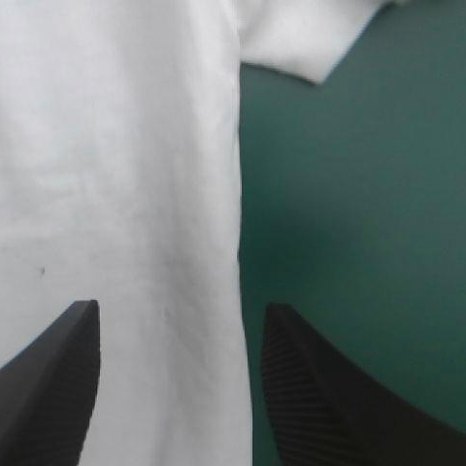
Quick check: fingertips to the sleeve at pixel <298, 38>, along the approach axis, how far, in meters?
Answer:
Around 0.065 m forward.
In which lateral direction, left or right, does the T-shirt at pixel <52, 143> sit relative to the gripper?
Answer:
That's left.
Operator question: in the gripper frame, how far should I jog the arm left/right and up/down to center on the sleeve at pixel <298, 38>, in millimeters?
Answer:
The sideways and vertical offset from the gripper's axis to the sleeve at pixel <298, 38> is 39 mm to the right and 70 mm up.
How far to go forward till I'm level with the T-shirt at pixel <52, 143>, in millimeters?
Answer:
66 mm forward.
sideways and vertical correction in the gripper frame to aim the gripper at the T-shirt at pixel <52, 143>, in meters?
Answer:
You'd move 0.045 m to the left and 0.035 m up.
